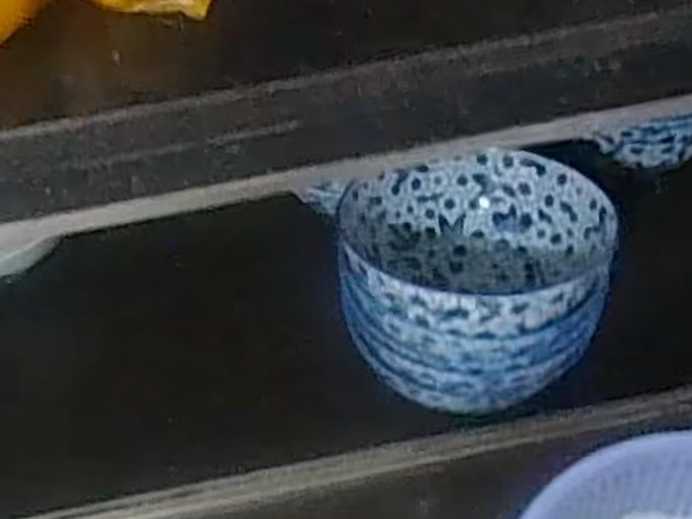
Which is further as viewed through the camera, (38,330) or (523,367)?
(38,330)

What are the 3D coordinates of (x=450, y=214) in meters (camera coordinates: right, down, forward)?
(0.086, -0.037, 0.767)

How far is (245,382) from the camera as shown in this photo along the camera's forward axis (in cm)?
96.9

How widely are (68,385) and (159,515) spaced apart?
0.19 metres

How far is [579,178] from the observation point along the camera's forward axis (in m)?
0.71

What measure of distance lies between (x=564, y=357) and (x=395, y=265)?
0.15m

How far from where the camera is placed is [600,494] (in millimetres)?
623

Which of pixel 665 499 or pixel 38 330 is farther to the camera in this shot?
pixel 38 330

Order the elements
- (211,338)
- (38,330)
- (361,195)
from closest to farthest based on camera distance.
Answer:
(361,195)
(38,330)
(211,338)

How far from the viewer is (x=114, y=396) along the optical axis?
89.4 centimetres

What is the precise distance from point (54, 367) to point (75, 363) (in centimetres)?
2.2

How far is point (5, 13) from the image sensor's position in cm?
44.4

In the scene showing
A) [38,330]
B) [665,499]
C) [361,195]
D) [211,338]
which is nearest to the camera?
[665,499]

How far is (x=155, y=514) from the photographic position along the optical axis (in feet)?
2.45

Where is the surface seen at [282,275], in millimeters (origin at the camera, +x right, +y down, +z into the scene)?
(-72, 19, 988)

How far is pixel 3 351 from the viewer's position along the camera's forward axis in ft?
2.72

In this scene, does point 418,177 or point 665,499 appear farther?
point 418,177

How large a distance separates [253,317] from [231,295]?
0.117 ft

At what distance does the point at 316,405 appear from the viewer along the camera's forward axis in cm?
100.5

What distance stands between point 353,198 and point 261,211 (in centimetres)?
28.6

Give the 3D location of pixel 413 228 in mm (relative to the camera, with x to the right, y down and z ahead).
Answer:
(55, -25, 763)

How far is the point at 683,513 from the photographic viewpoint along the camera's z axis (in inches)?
25.72

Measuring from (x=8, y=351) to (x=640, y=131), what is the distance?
0.62 metres
